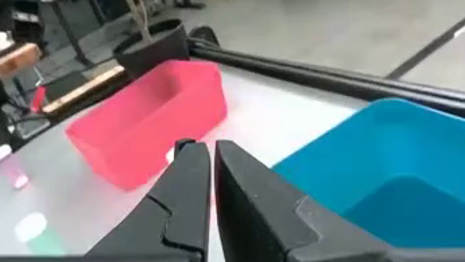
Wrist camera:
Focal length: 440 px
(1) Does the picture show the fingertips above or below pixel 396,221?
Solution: above
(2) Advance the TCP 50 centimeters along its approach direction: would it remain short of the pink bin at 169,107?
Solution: no
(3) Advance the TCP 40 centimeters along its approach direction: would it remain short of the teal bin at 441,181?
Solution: no
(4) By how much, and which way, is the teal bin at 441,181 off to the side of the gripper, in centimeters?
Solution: 18.0 centimeters right
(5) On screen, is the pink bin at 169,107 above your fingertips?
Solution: yes
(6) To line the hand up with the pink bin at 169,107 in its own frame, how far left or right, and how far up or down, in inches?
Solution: 0.8 inches left, then 5.4 inches down
